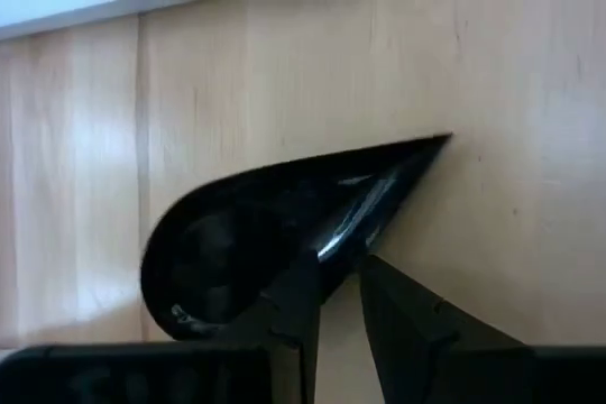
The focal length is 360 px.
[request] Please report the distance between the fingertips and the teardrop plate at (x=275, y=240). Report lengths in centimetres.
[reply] It measures 2.4 cm.
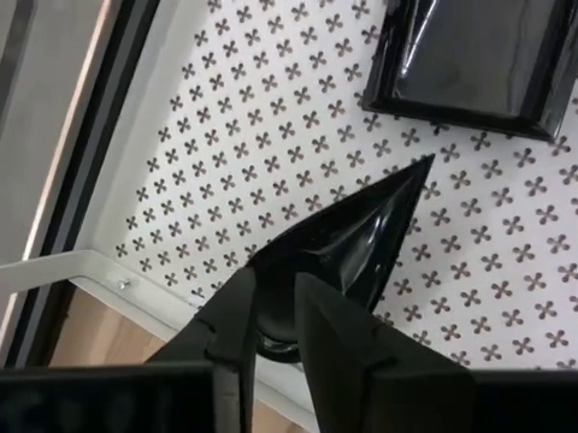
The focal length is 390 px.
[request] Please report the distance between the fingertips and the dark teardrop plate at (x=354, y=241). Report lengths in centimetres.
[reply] It measures 4.7 cm.
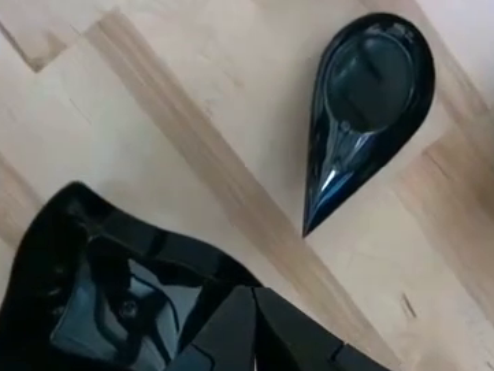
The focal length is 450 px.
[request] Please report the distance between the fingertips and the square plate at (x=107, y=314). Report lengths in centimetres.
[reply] It measures 9.5 cm.
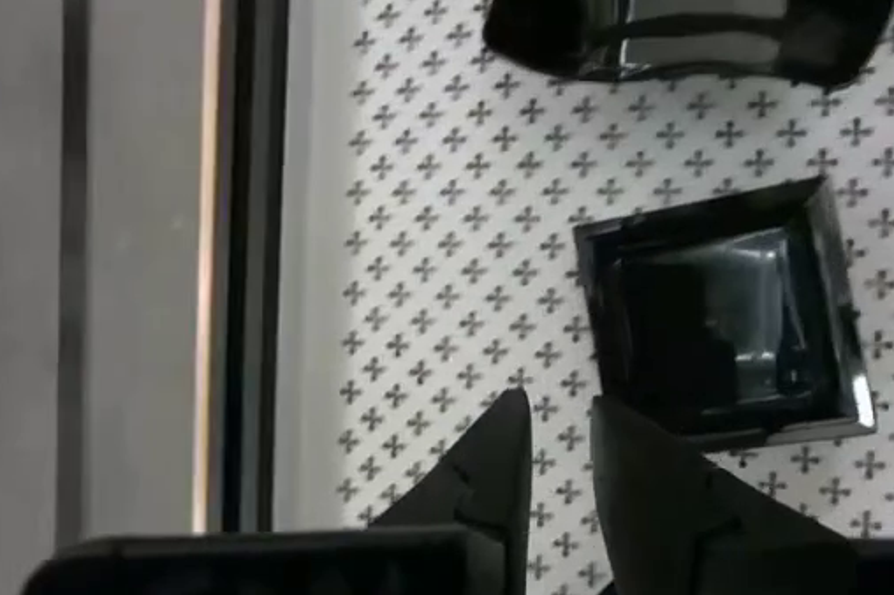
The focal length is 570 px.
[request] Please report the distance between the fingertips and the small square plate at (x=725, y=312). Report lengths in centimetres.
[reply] It measures 6.5 cm.
